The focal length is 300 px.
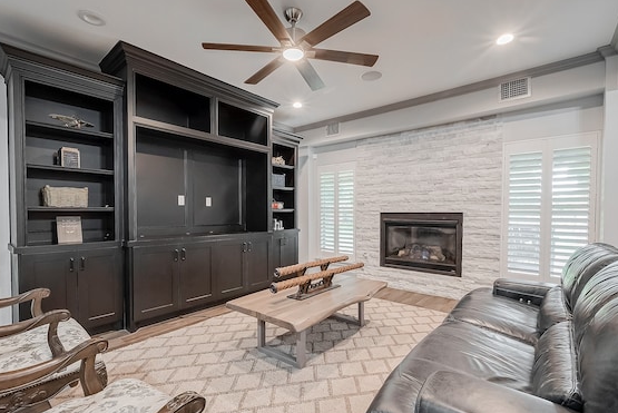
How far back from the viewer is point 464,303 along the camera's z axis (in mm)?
2322

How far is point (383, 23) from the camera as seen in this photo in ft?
7.93

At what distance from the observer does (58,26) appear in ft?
7.55

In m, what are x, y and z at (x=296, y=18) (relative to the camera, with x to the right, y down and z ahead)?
(-0.10, -1.43, 2.21)

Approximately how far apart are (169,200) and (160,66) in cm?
153

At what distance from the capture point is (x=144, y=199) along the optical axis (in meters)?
3.32

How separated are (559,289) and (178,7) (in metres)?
3.47

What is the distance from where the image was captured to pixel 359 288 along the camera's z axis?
2.80 meters

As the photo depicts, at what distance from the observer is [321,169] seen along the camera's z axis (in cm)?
548

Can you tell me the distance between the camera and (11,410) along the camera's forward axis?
1227mm

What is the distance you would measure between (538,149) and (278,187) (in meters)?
3.36

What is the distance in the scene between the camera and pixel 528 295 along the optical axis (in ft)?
7.91

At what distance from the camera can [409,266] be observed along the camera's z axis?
4481 mm

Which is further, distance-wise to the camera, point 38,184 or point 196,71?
point 196,71

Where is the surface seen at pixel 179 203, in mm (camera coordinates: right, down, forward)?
(-1644, -45, 3654)

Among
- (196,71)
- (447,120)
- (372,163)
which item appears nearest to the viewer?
(196,71)

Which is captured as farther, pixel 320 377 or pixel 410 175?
pixel 410 175

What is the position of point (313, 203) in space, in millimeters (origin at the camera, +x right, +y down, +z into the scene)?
(67, -69, 5623)

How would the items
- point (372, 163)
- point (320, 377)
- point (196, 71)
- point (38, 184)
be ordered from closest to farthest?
point (320, 377), point (38, 184), point (196, 71), point (372, 163)

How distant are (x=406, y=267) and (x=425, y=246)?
41 cm

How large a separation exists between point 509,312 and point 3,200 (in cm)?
413

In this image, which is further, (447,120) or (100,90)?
(447,120)

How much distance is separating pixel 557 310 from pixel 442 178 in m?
2.52
